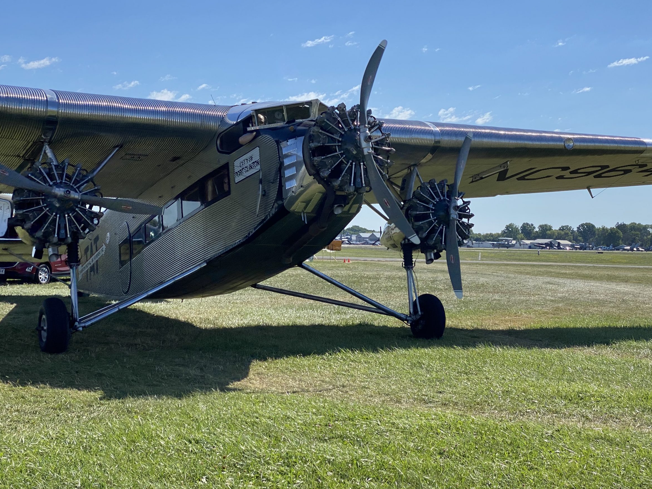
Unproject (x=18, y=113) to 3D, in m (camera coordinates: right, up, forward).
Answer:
(-4.65, 1.98, 8.66)

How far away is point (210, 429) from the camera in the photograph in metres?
5.20

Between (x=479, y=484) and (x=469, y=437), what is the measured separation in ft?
3.08

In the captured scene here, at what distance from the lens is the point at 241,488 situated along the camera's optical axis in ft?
13.4

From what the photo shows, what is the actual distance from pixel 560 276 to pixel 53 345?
1163 inches

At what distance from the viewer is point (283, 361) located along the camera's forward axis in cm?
885

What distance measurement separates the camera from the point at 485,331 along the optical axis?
12376 mm

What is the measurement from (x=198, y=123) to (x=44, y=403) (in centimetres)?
514

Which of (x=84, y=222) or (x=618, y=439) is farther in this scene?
(x=84, y=222)

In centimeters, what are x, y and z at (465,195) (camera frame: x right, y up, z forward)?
(390, 137, 1595)

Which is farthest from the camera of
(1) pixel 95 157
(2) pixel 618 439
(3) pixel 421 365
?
(1) pixel 95 157

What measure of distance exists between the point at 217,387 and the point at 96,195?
13.8 feet

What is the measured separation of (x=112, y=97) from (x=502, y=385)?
7.41 m

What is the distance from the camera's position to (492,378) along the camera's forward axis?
7458mm

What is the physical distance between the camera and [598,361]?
8698 millimetres

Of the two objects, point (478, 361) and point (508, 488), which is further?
point (478, 361)

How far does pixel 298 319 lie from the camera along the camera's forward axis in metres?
14.0

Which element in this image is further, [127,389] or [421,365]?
[421,365]

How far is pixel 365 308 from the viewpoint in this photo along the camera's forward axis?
11921 mm

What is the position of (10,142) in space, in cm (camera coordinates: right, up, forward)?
(-517, 167, 939)

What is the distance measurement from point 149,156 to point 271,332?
4249mm

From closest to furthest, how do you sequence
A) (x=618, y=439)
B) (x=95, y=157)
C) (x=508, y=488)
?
(x=508, y=488), (x=618, y=439), (x=95, y=157)

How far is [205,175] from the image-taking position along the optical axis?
10372 millimetres
